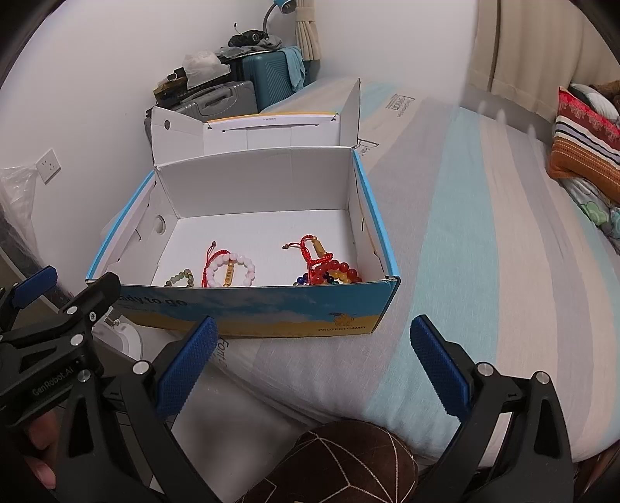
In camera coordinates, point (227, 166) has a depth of 13.3 inches.
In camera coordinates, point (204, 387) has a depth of 26.8 inches.
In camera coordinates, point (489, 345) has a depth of 9.4 inches.
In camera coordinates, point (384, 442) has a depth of 7.4 inches.
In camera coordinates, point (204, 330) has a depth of 3.7 inches.
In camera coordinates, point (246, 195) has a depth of 14.9 inches.
